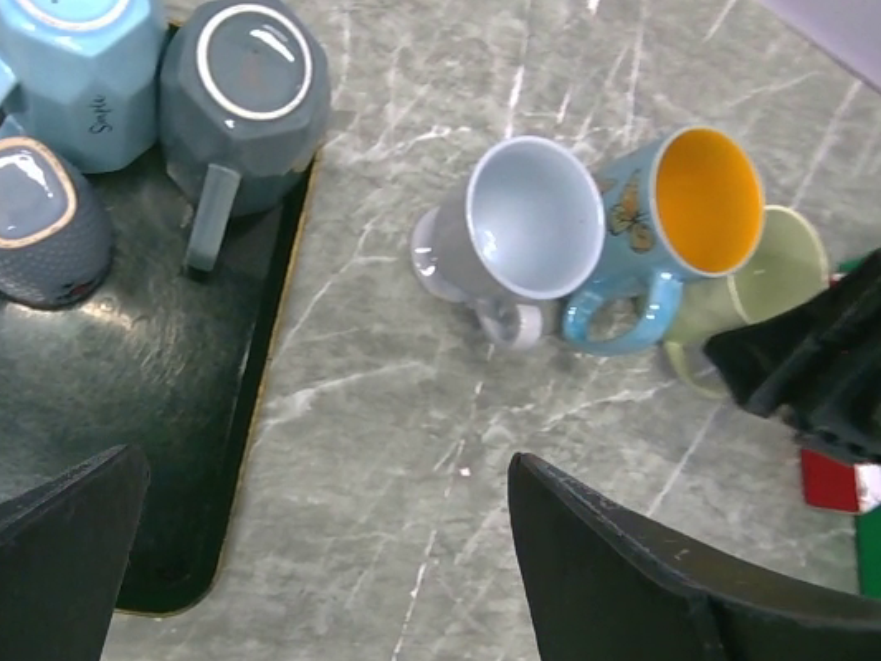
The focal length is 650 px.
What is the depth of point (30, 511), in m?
0.102
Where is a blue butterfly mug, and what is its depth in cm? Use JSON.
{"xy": [66, 73], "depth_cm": 25.9}
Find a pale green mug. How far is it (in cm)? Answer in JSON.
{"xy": [784, 275], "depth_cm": 43.6}
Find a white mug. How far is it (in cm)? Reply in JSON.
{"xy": [511, 242], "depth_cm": 39.0}
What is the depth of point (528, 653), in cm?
44.2
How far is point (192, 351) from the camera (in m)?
0.369
